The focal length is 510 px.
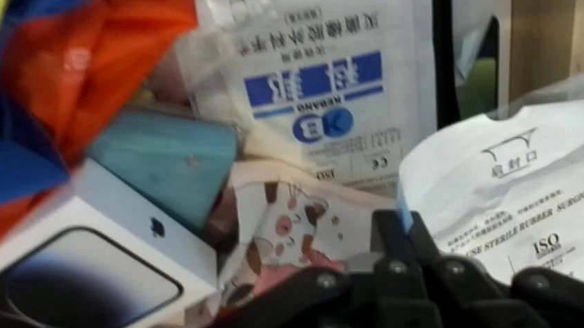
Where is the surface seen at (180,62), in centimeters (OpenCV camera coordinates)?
(-5.6, -5.1, 26.0)

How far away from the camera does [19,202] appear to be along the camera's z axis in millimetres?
238

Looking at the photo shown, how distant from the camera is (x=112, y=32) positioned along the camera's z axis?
0.222m

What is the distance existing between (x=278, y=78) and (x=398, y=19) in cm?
6.9

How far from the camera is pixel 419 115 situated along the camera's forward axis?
0.298m

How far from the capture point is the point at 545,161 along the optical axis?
0.167 metres

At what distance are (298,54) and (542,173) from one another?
0.455ft

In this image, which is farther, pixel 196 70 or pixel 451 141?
pixel 196 70

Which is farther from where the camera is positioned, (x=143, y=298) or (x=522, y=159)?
(x=143, y=298)

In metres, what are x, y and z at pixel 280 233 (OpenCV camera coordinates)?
(-0.007, 0.041, 0.300)

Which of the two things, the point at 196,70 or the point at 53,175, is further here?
the point at 196,70

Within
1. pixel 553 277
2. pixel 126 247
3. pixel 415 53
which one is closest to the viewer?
pixel 553 277

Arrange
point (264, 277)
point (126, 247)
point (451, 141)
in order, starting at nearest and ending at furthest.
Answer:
1. point (451, 141)
2. point (126, 247)
3. point (264, 277)

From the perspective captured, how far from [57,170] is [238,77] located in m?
0.100

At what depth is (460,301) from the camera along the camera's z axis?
11.0 cm

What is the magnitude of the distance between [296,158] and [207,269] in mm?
82

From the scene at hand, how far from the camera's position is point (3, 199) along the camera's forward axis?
0.199 meters

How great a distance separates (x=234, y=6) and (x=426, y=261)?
0.526 feet

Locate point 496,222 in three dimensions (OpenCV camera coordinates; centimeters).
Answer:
(6.9, 2.0, 17.1)

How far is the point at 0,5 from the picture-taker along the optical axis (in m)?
0.186

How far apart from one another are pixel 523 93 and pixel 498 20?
5.8cm

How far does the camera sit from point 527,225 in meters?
0.175

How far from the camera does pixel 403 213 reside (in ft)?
0.519
